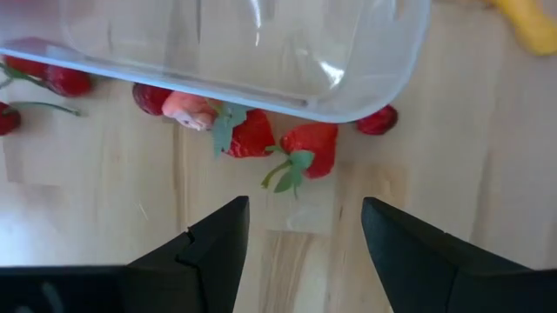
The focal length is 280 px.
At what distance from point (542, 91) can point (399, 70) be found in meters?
0.133

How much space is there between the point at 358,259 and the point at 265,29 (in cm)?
15.5

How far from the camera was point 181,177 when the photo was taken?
0.182 meters

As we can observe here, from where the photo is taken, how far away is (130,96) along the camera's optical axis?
0.575 feet

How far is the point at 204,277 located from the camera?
0.062 metres

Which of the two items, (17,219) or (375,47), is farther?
(17,219)

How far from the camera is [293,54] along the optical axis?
166mm

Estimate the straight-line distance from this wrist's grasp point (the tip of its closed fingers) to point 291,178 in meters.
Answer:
0.047

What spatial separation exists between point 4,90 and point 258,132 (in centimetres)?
17.0

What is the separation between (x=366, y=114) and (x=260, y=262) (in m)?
0.134

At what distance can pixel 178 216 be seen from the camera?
18.6cm

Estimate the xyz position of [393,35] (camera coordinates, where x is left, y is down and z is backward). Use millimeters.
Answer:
(-43, -47, -106)

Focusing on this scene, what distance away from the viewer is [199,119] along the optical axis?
0.158 m

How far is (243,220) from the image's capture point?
0.303ft

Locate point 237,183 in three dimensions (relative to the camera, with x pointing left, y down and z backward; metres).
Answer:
(0.028, 0.016, -0.180)

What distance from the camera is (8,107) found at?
176mm

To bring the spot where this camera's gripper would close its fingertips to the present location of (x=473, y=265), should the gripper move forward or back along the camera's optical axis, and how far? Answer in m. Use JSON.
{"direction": "back", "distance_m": 0.052}

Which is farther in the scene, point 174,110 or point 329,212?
point 329,212

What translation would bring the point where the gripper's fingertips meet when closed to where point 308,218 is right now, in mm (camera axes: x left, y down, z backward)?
(-8, 19, -71)

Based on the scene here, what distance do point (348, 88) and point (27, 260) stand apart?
24.9cm

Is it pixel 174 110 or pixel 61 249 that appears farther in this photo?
pixel 61 249

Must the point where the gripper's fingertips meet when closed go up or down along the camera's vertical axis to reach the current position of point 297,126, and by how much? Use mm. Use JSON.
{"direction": "up", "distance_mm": 37}

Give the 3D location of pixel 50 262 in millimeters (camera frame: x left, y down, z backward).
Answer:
(163, 73, -197)

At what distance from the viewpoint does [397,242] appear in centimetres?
8.0

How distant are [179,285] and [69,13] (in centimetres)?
19.7
